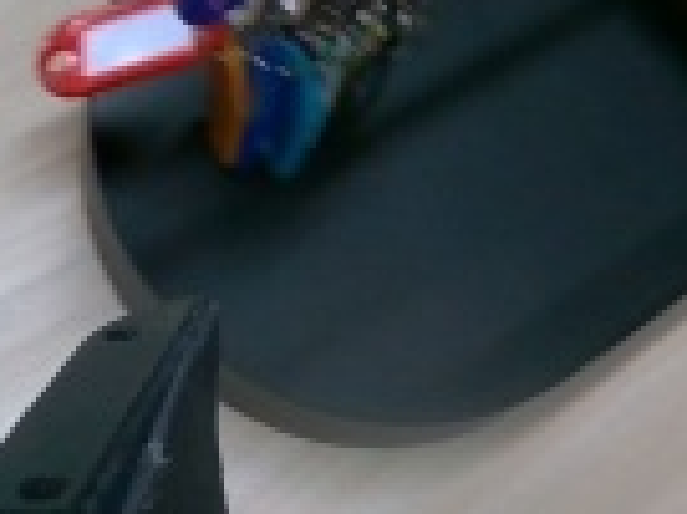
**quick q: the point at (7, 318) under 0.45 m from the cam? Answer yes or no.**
Yes

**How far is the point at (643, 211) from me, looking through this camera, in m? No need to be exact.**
0.32 m

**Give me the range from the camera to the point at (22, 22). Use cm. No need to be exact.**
30 cm

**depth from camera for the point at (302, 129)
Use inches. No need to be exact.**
11 in

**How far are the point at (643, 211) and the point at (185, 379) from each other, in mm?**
257 mm

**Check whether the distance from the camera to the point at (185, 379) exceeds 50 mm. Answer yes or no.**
Yes

